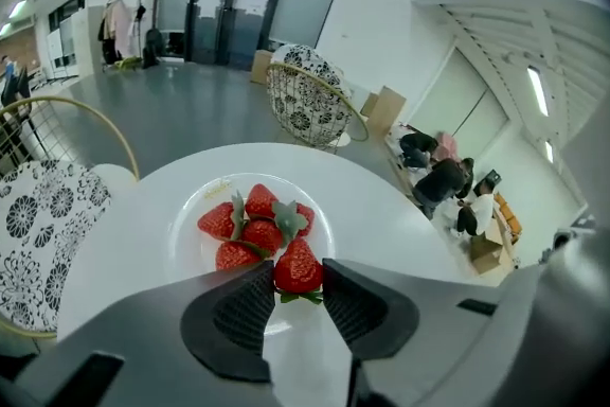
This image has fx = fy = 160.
(1) Please work out how wide the red strawberry at <300, 268> is. Use meters. Use a full sentence.
Solution: The red strawberry at <300, 268> is roughly 0.029 m across.
(2) Work out which of the white plate at <190, 231> and the red strawberry at <300, 268> is closer to the camera. Use a full sentence.
Solution: Comparing the white plate at <190, 231> with the red strawberry at <300, 268>, the nearer to the camera is the red strawberry.
